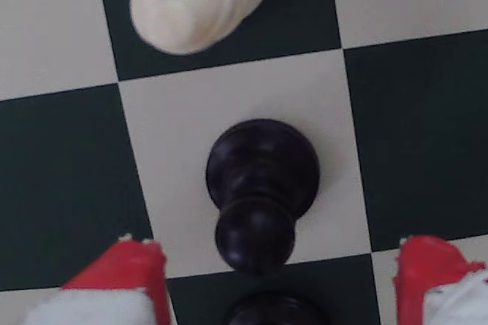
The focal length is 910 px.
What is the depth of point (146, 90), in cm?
14.8
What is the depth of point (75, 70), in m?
0.146
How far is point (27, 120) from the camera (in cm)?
14.9
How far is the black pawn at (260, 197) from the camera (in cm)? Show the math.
Actual size: about 1.7 cm
Edges: (210, 197), (315, 197)
Size in pixels = 315 - 210 = 105 px
Distance = focal length * actual size / size in pixels = 910 * 1.7 / 105 = 14.7 cm
